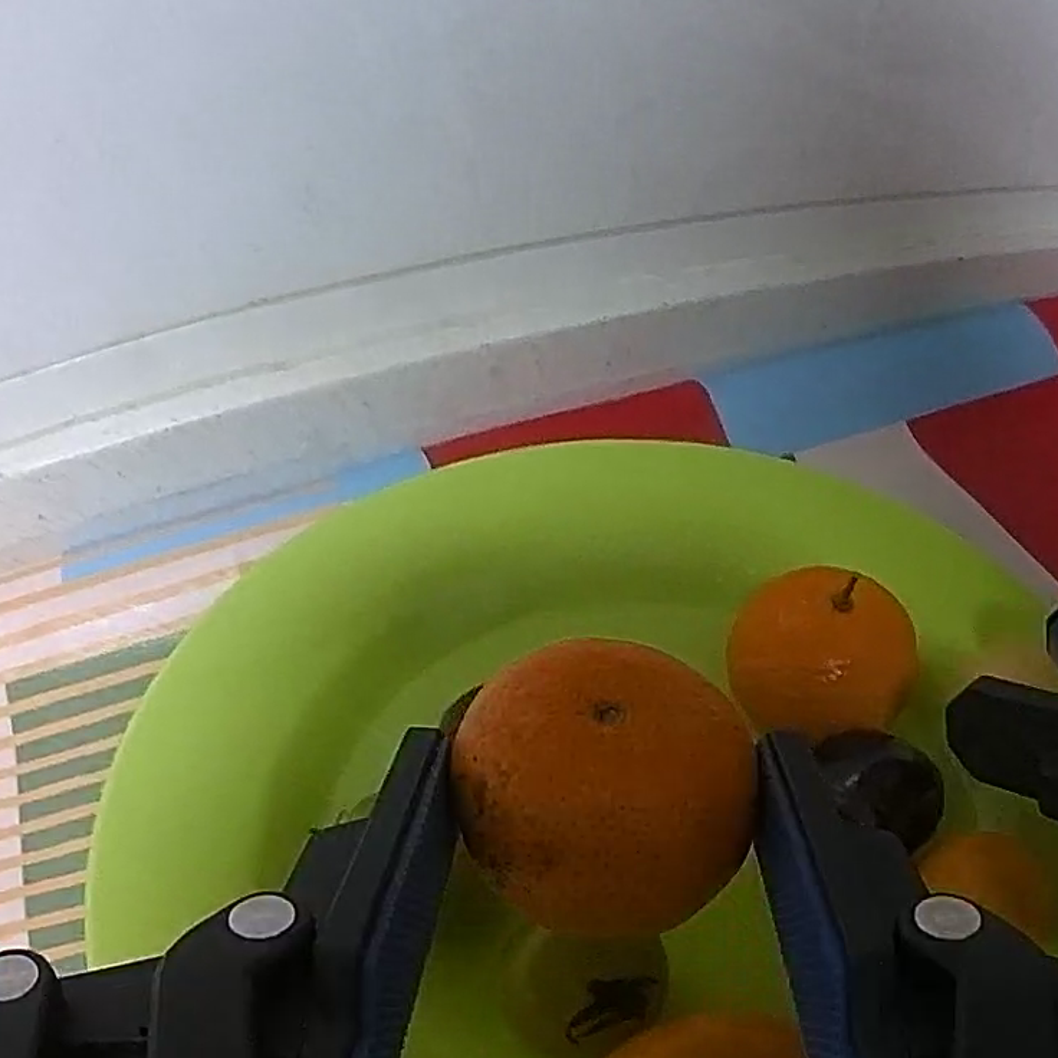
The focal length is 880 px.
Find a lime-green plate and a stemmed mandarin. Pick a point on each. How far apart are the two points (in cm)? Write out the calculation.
Lime-green plate: pixel (270, 702), depth ≈ 17.7 cm
Stemmed mandarin: pixel (824, 643), depth ≈ 17.0 cm
Gap in the image plane ≈ 11.6 cm
Depth gap = 17.7 − 17.0 = 0.7 cm
Total distance = √(gap in the image plane² + depth gap²) = √(11.6² + 0.7²) = 11.6 cm
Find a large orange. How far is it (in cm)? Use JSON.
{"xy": [605, 802], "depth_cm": 9.8}
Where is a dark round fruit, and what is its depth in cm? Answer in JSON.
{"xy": [881, 787], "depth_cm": 15.2}
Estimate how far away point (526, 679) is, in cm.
10.9
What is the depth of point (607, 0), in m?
0.199
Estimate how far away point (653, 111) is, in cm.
22.6
